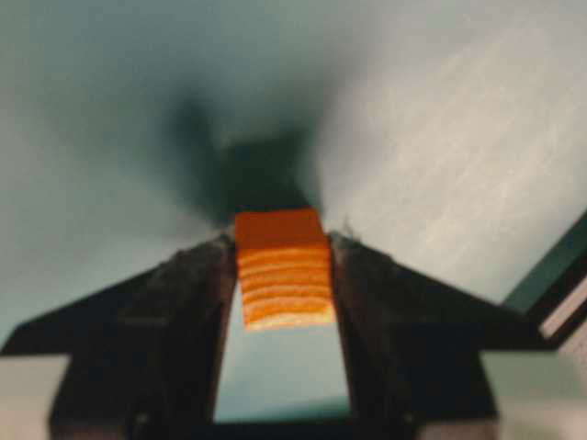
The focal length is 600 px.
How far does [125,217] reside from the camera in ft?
0.575

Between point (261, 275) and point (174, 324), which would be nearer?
point (174, 324)

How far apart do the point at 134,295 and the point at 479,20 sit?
0.404ft

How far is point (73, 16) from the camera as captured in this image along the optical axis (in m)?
0.151

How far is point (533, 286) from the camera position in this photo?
8.12 inches

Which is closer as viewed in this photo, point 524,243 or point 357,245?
point 357,245

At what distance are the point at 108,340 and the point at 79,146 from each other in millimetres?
95

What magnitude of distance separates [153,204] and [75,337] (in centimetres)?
9.4

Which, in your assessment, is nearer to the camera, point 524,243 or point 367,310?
point 367,310

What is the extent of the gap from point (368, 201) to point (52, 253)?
0.316 feet

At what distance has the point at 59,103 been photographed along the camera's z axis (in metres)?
0.159

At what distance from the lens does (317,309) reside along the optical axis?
0.146 metres

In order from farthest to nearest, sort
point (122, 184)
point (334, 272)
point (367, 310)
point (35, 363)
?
point (122, 184) → point (334, 272) → point (367, 310) → point (35, 363)

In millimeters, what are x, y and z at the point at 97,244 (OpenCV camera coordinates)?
(-58, 7, 178)

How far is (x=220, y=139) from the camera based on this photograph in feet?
0.558

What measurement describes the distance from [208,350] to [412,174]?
8.9 centimetres

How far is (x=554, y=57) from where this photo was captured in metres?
0.175

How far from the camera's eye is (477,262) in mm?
200

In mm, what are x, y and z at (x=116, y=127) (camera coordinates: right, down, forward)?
(-49, -25, 164)

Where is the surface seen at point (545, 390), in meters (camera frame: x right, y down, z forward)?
(0.033, 0.022, 0.077)

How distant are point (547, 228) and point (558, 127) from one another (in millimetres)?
34

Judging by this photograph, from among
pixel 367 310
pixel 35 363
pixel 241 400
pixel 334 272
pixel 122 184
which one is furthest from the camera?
pixel 241 400

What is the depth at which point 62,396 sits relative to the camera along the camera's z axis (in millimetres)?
78
